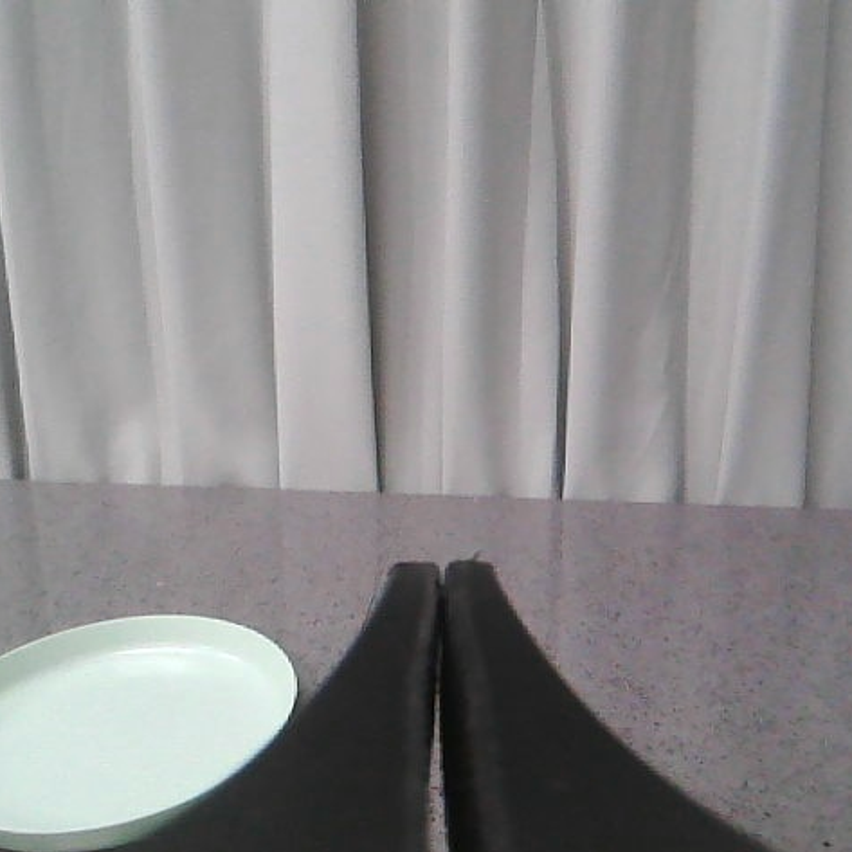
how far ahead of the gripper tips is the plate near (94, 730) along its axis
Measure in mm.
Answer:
281 millimetres
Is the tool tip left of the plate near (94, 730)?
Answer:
No
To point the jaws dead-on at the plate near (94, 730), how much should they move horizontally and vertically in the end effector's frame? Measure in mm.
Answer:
182 millimetres to the left and 263 millimetres down
